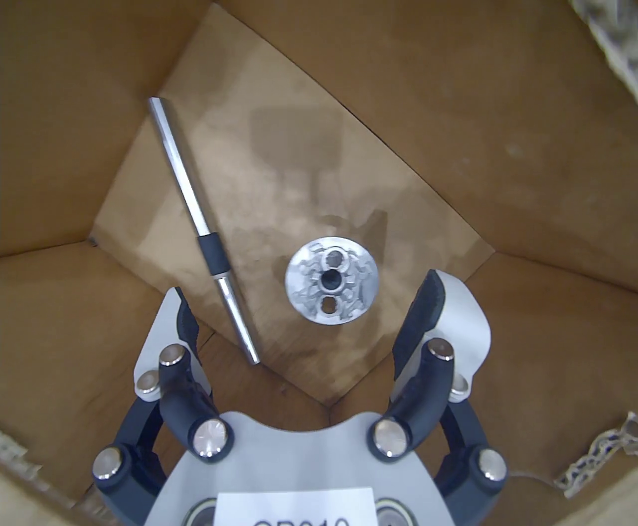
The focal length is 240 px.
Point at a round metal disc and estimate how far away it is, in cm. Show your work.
Pixel: (331, 274)
Opposite edges: (285, 280), (378, 280)
Apparent size = 378 - 285 = 93 px
Physical size ≈ 6.2 cm
Distance from the camera = focal length · physical size / apparent size = 240 · 6.2 / 93 = 16.0 cm
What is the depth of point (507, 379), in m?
0.126
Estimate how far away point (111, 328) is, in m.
0.165
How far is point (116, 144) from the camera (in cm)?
17.6
